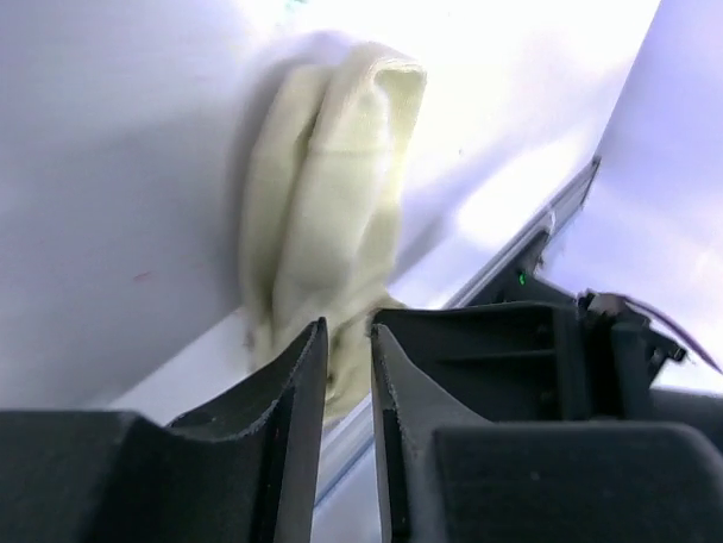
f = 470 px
Determine whether the surface at (x=632, y=124) is located at a distance greater than 20 centimetres from the camera. (yes/no)
Answer: yes
Determine whether the surface at (x=307, y=70) is located at a distance greater than 6.8 centimetres from the camera. (yes/no)
Answer: yes
Determine whether the surface at (x=465, y=345) is located at a distance greater than 8 centimetres from the camera. (yes/no)
Answer: yes
Determine whether the surface at (x=256, y=70) is located at a distance greater than 5.5 centimetres from the camera. (yes/no)
Answer: yes
Determine whether the surface at (x=345, y=161) is located at a distance greater than 25 centimetres from the camera. (yes/no)
Answer: no
